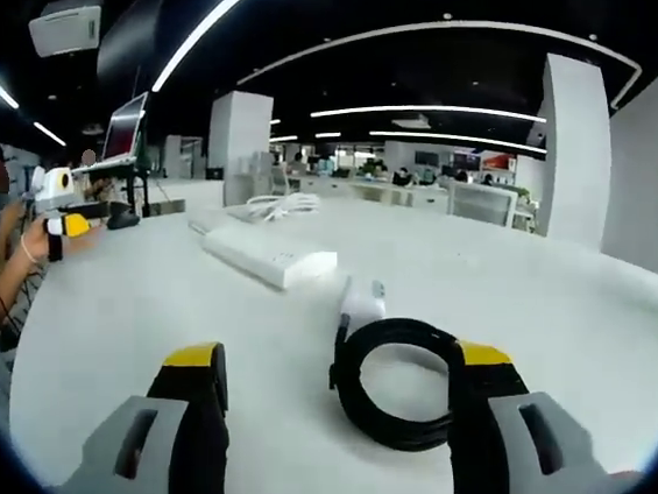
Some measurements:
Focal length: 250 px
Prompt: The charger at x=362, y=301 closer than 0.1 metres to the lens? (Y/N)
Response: N.

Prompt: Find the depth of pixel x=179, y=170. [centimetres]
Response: About 505.1 centimetres from the camera.

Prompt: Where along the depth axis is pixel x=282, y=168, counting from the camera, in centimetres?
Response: Close to 364.5 centimetres.

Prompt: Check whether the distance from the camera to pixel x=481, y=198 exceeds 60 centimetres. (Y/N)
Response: Y.

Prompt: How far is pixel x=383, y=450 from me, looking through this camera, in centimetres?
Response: 9.9 centimetres or so.

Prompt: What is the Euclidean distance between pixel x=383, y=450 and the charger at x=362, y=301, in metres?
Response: That's roughly 0.107 metres.

